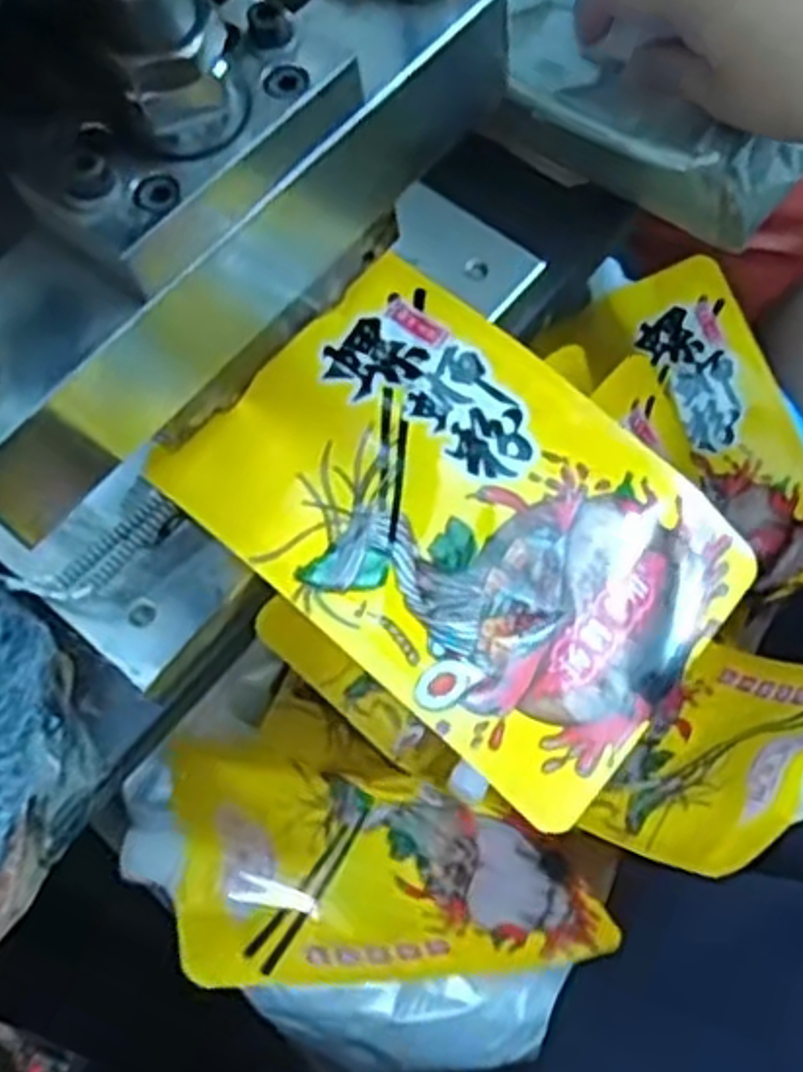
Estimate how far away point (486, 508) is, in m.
0.345
